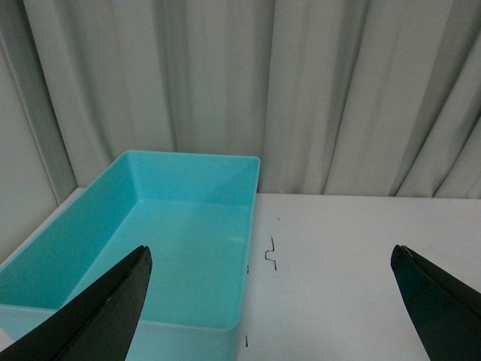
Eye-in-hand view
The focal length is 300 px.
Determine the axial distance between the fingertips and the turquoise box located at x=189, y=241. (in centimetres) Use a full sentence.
Moving straight along its axis, the tool tip reaches the level of the turquoise box located at x=189, y=241 after 29.5 centimetres.
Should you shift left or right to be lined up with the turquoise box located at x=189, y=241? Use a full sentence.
The lateral correction needed for the turquoise box located at x=189, y=241 is to the left.
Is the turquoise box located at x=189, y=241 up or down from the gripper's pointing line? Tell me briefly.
It's down in the gripper's frame.
